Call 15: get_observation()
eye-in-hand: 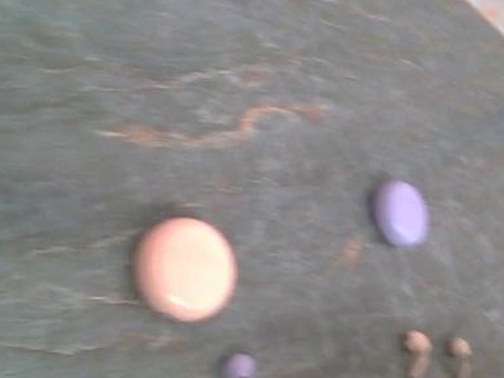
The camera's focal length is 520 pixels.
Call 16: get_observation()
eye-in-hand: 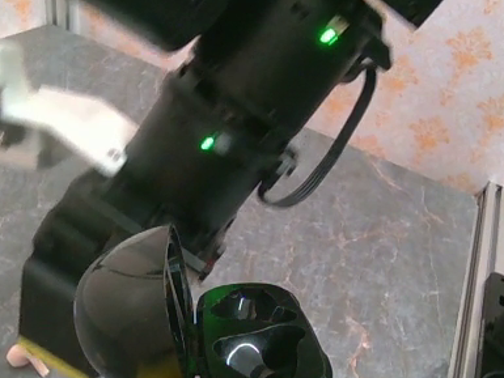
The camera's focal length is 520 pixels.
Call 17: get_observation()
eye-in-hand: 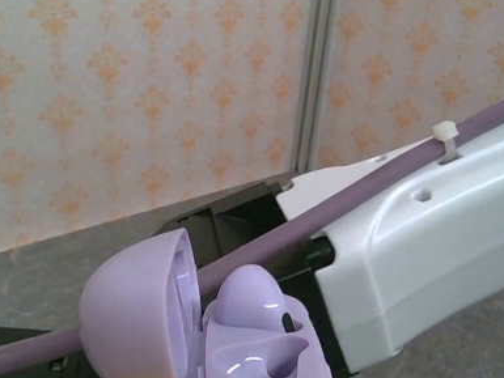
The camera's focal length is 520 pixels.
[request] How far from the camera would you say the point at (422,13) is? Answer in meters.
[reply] About 0.831 meters.
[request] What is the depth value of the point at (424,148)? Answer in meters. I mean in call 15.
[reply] About 0.455 meters.
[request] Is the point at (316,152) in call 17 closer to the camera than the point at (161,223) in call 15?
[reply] Nope.
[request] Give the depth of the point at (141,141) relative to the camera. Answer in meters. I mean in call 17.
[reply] About 0.797 meters.
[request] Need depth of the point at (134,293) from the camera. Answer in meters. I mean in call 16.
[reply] About 0.070 meters.
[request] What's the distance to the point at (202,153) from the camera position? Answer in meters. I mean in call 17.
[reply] About 0.890 meters.
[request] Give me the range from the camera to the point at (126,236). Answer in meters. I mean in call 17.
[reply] About 0.732 meters.
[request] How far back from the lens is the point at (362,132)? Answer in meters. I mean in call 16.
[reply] About 0.768 meters.
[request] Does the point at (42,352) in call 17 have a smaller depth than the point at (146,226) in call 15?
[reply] Yep.
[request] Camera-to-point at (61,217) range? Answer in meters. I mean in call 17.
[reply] About 0.743 meters.
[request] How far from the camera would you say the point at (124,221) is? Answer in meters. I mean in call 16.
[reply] About 0.195 meters.
